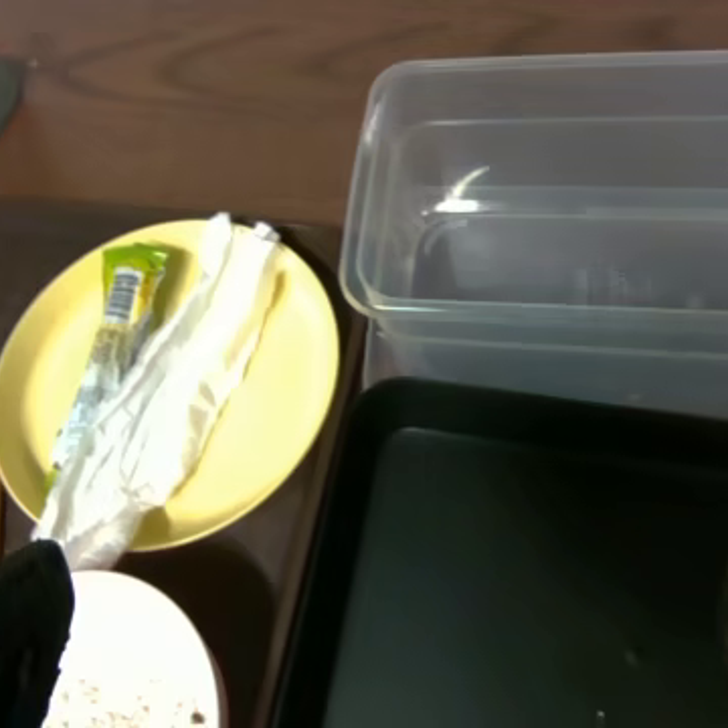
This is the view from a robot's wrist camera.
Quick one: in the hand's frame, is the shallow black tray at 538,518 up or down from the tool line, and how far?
121 millimeters down
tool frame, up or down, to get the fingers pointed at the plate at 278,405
down
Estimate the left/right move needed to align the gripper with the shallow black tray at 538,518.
69 millimeters right
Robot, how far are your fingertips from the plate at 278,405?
253 millimeters
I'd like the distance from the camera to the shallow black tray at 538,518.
303 millimeters
